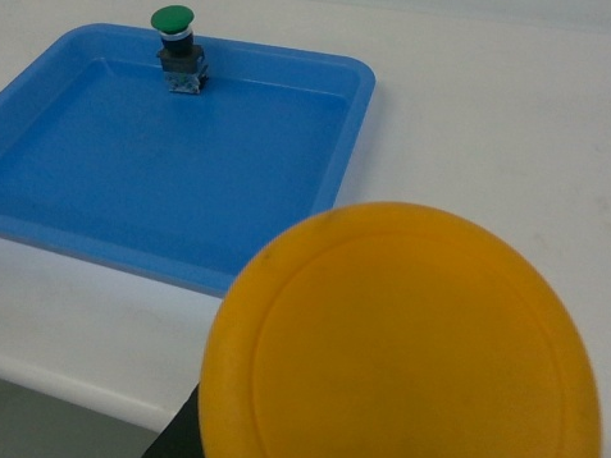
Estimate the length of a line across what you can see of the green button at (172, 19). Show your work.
True size ≈ 3.7 cm
Endpoints: (151, 19), (192, 19)
Size in pixels = 192 - 151 = 41 px
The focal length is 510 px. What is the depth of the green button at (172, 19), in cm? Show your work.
Distance from the camera = focal length × true size / size in pixels = 510 × 3.7 / 41 = 46.0 cm
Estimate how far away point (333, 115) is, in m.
0.466
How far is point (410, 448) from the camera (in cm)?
6.3
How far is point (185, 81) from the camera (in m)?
0.483
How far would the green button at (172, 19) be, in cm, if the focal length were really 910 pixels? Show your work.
Distance from the camera = focal length × true size / size in pixels = 910 × 3.7 / 41 = 82.1 cm
